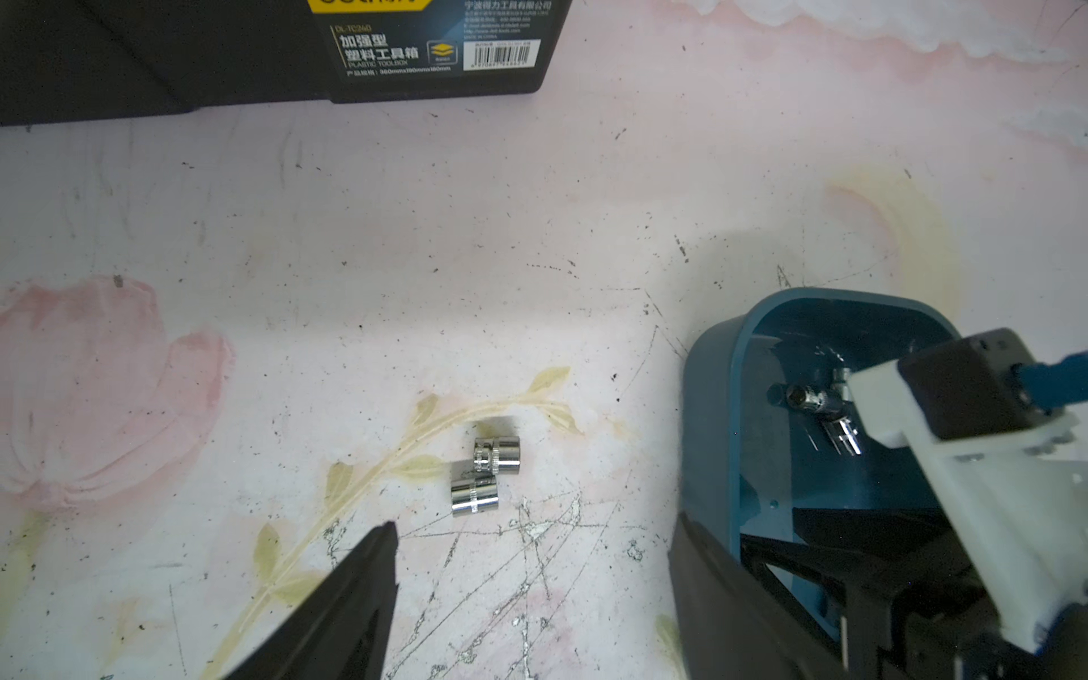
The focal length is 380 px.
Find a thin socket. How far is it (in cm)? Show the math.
Location: (496, 457)
Endpoints: (474, 455), (519, 455)
Size in the image = 519 - 474 = 45 px
Real size ≈ 2.5 cm
Distance from the camera = focal length * real size / size in the image = 380 * 2.5 / 45 = 21.1 cm
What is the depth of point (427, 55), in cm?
20.1
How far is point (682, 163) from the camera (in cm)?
27.4
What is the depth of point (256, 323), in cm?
20.8
